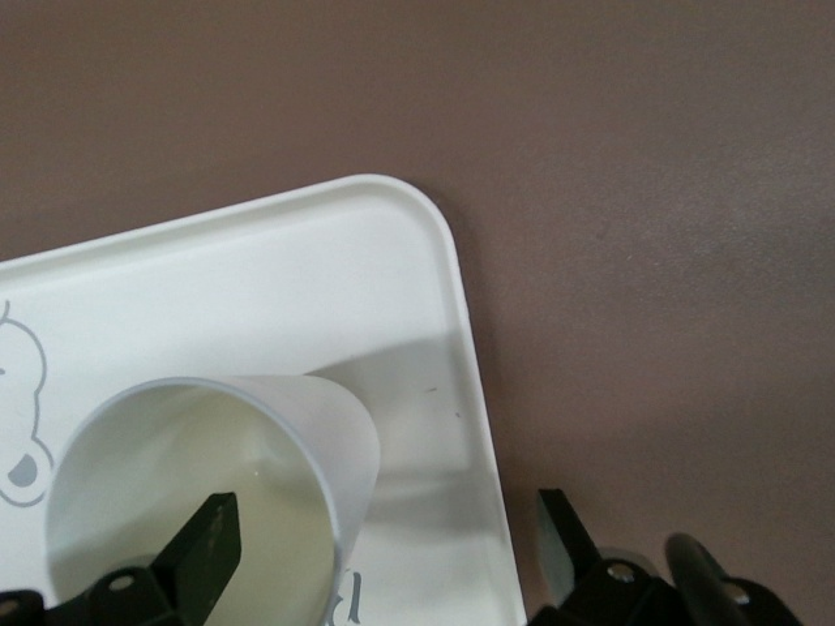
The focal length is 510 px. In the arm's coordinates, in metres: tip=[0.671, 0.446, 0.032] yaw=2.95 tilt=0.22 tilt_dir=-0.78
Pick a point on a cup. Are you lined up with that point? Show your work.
Cup: pixel (196, 457)
Spot straight below the gripper: (387, 498)
Offset right in the image ≈ -0.067 m
Offset up in the image ≈ 0.011 m
Image right, in the arm's axes = (cos(yaw), sin(yaw)) = (cos(2.95), sin(2.95)) = (-0.982, 0.190)
Image up, in the arm's axes = (-sin(yaw), cos(yaw)) = (-0.190, -0.982)
Move = offset right × image right + offset up × image up = -0.067 × (-0.982, 0.190) + 0.011 × (-0.190, -0.982) = (0.064, -0.024) m
Target = tip + move = (0.671, 0.446) + (0.064, -0.024) = (0.735, 0.422) m
Length of the move = √(0.064² + (-0.024)²) = 0.068 m
Lined up (within 0.02 m)? 0.068 ≥ 0.02, so no
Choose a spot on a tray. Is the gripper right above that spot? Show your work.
Tray: pixel (262, 299)
Spot straight below the gripper: (387, 498)
Offset right in the image ≈ -0.058 m
Offset up in the image ≈ 0.067 m
Image right, in the arm's axes = (cos(yaw), sin(yaw)) = (cos(2.95), sin(2.95)) = (-0.982, 0.190)
Image up, in the arm's axes = (-sin(yaw), cos(yaw)) = (-0.190, -0.982)
Move = offset right × image right + offset up × image up = -0.058 × (-0.982, 0.190) + 0.067 × (-0.190, -0.982) = (0.044, -0.077) m
Target = tip + move = (0.671, 0.446) + (0.044, -0.077) = (0.715, 0.369) m
Length of the move = √(0.044² + (-0.077)²) = 0.089 m
Lined up (within 0.02 m)? 0.089 ≥ 0.02, so no
